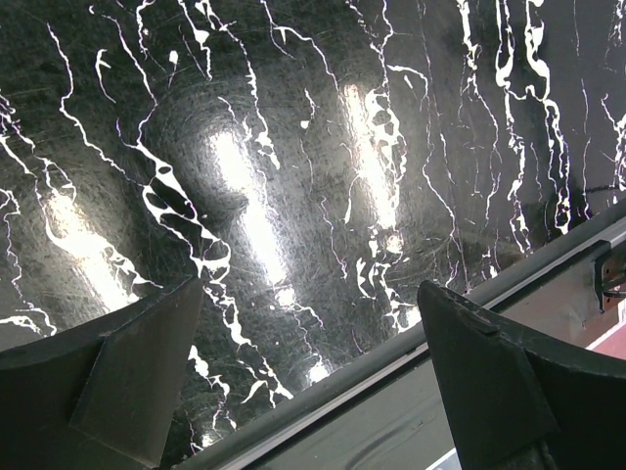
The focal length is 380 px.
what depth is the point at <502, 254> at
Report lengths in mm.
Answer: 370 mm
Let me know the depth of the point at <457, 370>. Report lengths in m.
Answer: 0.111 m
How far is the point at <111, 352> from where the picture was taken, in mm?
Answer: 82 mm
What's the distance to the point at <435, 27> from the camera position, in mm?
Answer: 286 mm
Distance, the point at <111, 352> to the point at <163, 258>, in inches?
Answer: 6.7 in
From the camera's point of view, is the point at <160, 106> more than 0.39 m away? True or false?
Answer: False
